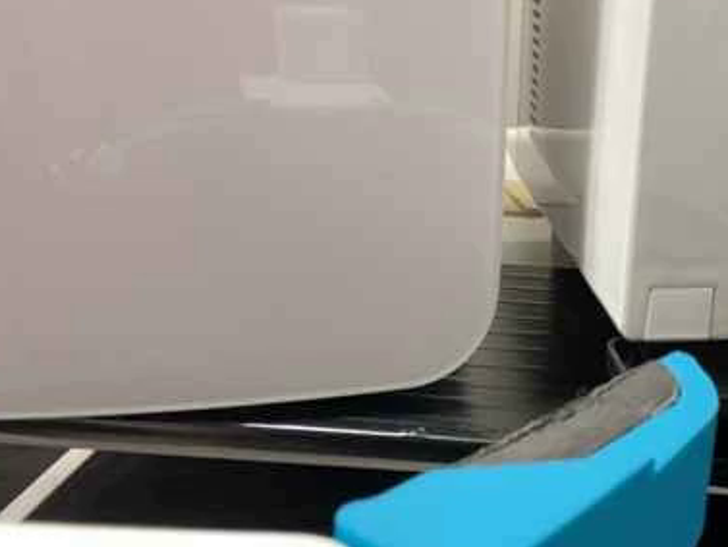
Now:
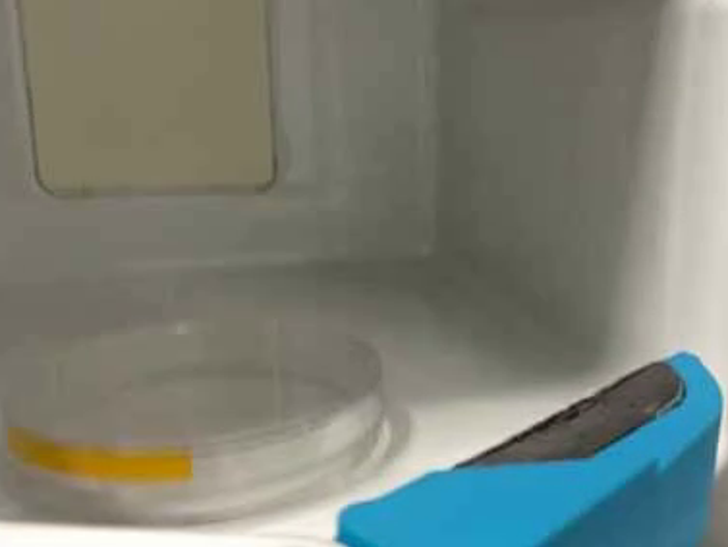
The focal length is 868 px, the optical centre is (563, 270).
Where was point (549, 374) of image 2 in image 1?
out of view
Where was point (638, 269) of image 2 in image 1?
out of view
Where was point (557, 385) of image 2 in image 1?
out of view
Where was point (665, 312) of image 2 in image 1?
out of view
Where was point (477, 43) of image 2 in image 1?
out of view
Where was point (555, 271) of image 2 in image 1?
out of view
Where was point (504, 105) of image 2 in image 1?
out of view
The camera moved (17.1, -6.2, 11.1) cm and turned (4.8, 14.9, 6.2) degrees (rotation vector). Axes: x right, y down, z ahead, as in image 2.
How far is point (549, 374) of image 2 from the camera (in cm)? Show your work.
Match in image 1: out of view, so can't triangulate
Depth ≈ 28.5 cm
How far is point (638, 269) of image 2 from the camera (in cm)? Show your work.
Match in image 1: out of view, so can't triangulate
Depth ≈ 27.0 cm
